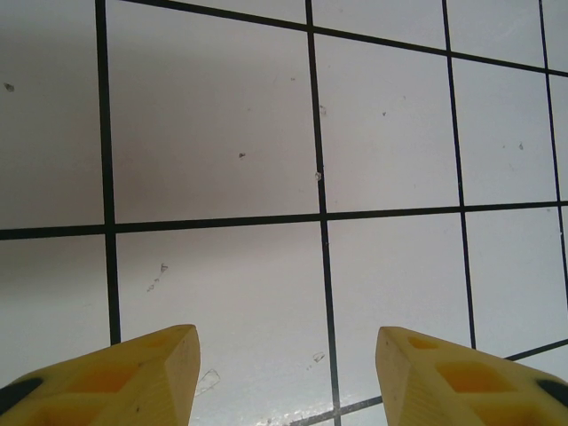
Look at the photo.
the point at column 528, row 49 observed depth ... 0.25 m.
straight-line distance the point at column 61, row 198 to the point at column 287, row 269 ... 0.10 m.
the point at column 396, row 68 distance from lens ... 0.21 m.
